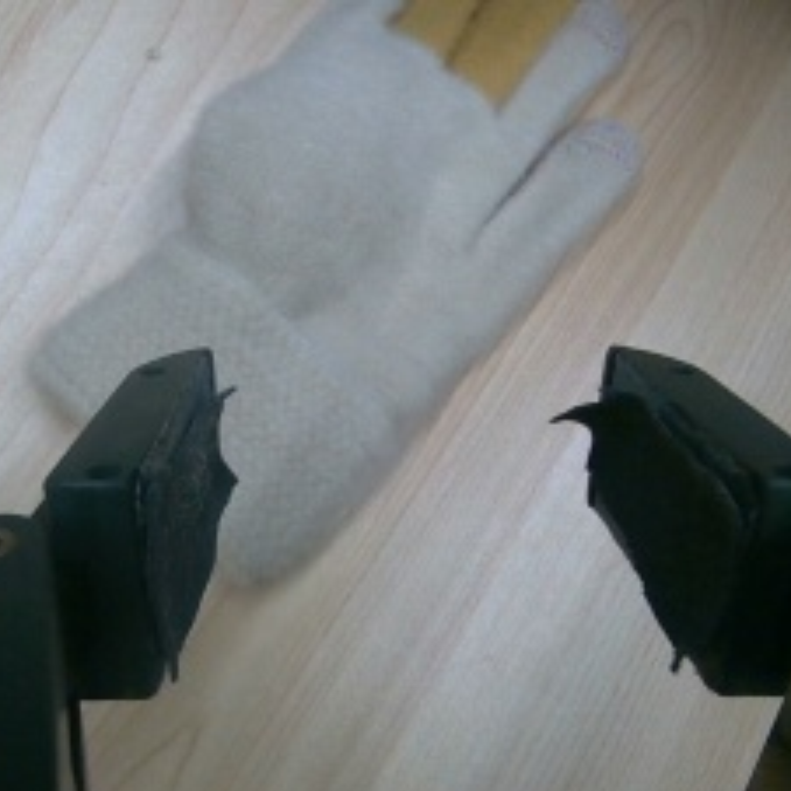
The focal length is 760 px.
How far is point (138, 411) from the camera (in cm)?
8.9
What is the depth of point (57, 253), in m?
0.19
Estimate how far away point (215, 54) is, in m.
0.21
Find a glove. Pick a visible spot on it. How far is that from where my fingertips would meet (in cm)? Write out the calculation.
Where the fingertips would meet: at (390, 387), depth ~ 10.8 cm
Glove: at (397, 201), depth ~ 19.4 cm
Ahead = object depth - fingertip depth = 19.4 - 10.8 = 8.6 cm
Right of the fingertips ~ 0.5 cm
Down from the fingertips ~ -5.1 cm
Total distance = sqrt(ahead**2 + right**2 + down**2) = sqrt(8.6**2 + 0.5**2 + (-5.1)**2) = 10.0 cm
